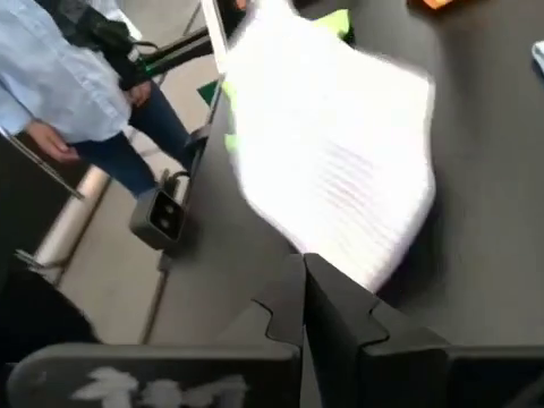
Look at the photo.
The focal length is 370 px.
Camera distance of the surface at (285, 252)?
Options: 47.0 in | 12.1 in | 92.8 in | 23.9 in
12.1 in
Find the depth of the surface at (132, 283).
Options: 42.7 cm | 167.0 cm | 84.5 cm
167.0 cm
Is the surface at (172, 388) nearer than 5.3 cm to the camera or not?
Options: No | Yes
Yes
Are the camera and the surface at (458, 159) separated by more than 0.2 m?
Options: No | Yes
Yes
